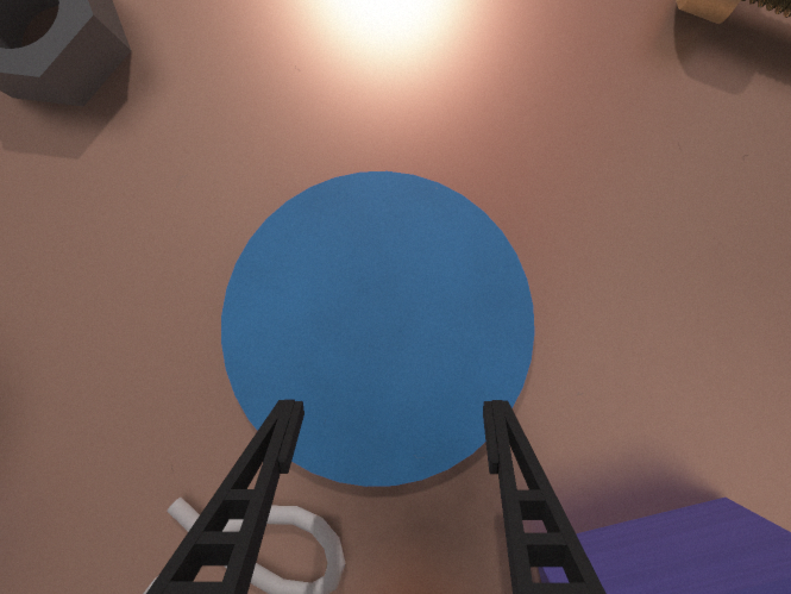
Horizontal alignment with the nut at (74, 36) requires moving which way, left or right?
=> left
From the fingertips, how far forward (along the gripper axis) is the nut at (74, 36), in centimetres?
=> 6.8cm
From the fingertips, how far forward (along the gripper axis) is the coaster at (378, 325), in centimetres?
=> 3.6cm
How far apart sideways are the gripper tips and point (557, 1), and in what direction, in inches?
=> right by 1.8in
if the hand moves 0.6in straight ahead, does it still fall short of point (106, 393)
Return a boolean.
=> true
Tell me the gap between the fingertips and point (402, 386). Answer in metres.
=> 0.030m
